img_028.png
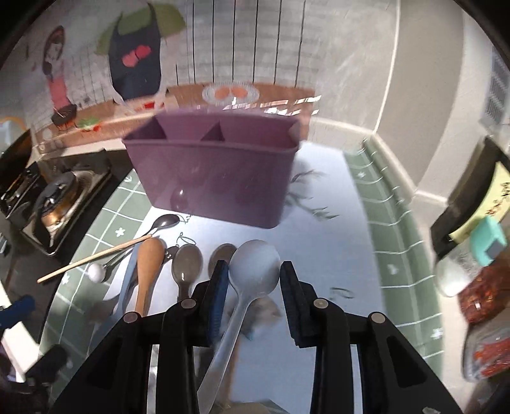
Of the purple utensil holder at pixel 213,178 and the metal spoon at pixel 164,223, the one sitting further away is the metal spoon.
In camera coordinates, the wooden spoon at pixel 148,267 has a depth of 181 millimeters.
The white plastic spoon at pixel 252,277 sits 119 millimeters from the camera.
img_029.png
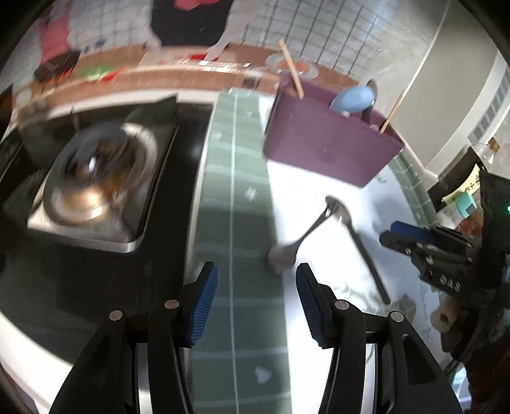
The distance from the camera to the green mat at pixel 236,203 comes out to 209 millimeters.
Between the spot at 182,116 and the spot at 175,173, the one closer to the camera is the spot at 175,173.
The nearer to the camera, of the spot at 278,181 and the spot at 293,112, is the spot at 293,112.
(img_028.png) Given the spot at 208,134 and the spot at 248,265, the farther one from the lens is the spot at 208,134.
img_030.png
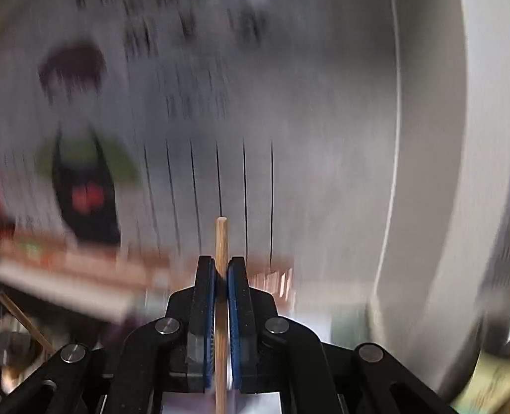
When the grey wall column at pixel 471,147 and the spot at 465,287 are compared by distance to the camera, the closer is the grey wall column at pixel 471,147.
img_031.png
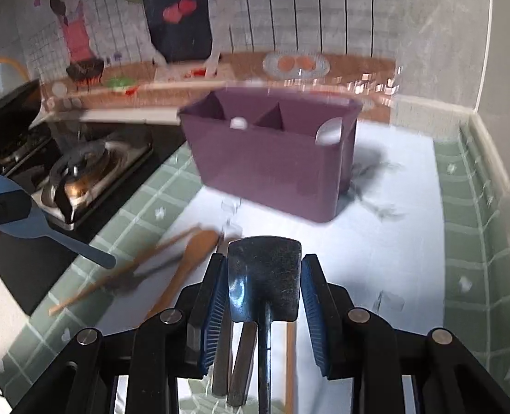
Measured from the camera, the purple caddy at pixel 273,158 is 263 millimeters away.
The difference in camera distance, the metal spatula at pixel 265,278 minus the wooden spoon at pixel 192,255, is -162 millimeters.
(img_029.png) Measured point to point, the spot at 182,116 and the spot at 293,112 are 190 millimeters apart.
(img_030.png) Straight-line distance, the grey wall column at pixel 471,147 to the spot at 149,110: 429 millimeters.
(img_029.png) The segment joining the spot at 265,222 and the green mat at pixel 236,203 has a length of 37 millimeters.
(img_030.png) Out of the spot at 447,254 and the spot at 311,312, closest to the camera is the spot at 447,254.
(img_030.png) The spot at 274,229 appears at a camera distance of 487 millimeters.
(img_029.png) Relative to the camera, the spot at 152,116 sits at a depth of 219 millimeters.
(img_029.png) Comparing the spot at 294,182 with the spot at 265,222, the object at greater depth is the spot at 294,182.
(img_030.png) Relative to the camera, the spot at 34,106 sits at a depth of 464 millimeters.
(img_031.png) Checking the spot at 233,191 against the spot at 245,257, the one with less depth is the spot at 245,257.
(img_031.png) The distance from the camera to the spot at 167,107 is 595 millimeters.
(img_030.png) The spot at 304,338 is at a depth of 76 millimeters.
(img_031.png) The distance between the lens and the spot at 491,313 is 177 millimeters.
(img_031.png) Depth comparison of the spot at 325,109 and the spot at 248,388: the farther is the spot at 325,109.
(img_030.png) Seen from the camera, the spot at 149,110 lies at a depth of 438 millimeters.
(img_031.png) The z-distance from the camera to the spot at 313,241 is 281 millimeters.
